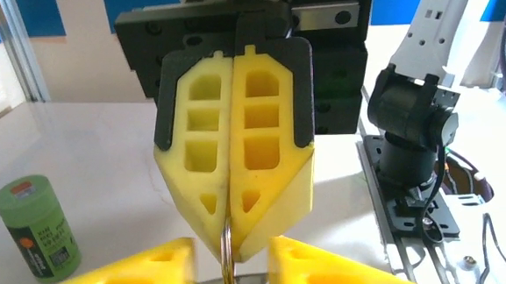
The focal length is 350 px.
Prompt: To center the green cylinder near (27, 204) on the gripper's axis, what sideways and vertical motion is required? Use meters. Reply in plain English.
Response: Aligning the claw with the green cylinder near (27, 204) in the gripper's frame takes 0.184 m to the left and 0.127 m down.

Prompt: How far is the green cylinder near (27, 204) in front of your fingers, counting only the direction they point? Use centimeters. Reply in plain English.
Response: Only counting the approach direction, the green cylinder near (27, 204) is forward of the fingertip plane by 18.1 cm.

